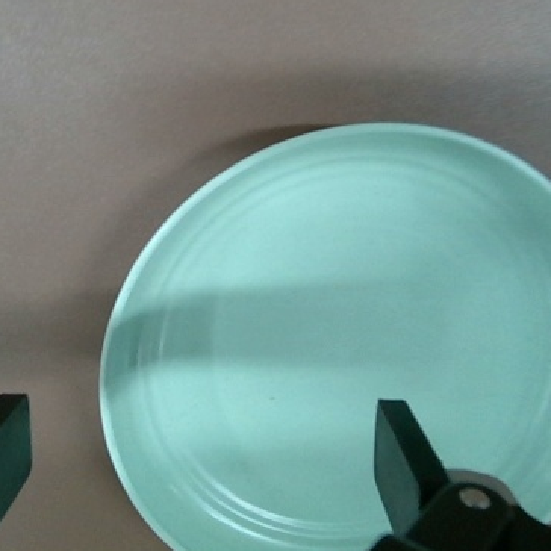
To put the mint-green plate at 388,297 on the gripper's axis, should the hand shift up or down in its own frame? up
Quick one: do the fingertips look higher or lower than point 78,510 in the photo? higher
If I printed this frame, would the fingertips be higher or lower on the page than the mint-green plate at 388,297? lower
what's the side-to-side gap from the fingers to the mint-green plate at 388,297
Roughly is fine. right 7 cm
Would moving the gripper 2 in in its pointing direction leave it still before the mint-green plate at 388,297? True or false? true
